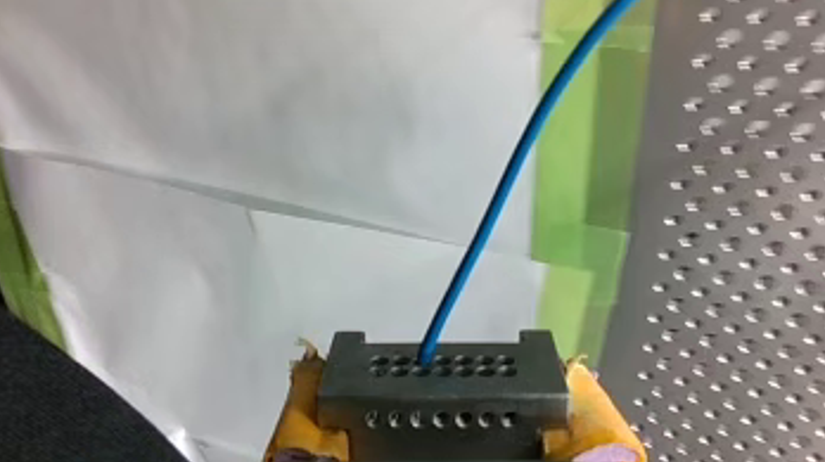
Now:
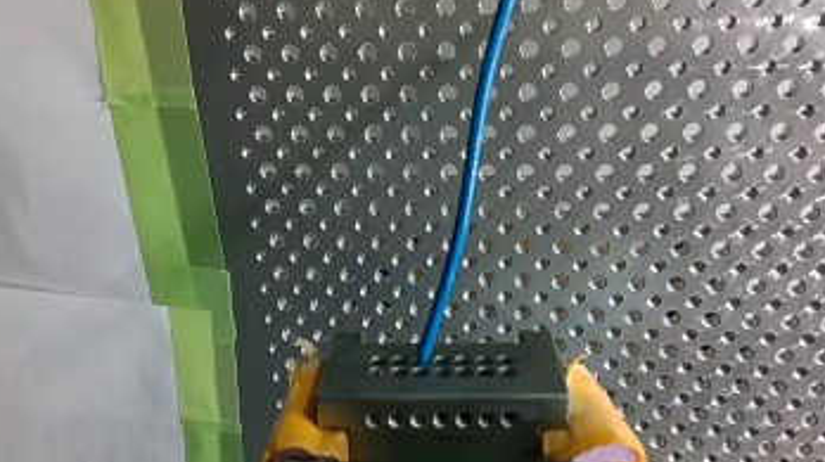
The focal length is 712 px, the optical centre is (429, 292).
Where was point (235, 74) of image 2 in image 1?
[710, 14]
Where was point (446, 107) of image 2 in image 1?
out of view
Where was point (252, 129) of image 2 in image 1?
[708, 79]
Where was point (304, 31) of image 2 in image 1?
out of view
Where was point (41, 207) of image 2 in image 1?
[429, 148]
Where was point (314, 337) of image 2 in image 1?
[707, 311]
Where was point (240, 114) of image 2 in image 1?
[698, 61]
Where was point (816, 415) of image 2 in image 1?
out of view
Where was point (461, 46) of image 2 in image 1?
out of view
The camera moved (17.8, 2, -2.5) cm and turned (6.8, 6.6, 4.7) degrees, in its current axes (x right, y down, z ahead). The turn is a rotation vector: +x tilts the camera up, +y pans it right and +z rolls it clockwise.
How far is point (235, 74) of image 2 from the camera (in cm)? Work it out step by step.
In image 1: (710, 14)
Lens distortion: small
Without the rotation = (710, 14) rotated by (-6.8, -6.6, -4.7) degrees = (592, 98)
Shift in x = 592 - 235 = 357 px
Pixels from centre = 592 - 429 = 163 px
Depth = (focal length · move right - pixels from centre · move ahead) / shift = (712 · 17.8 - 163 · (-2.5)) / 357 = (12673.6 - (-407.5)) / 357 = 13081.1 / 357 = 36.6 cm
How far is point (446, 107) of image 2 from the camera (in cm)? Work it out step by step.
In image 1: out of view, so can't triangulate
Depth by eye ≈ 36.2 cm
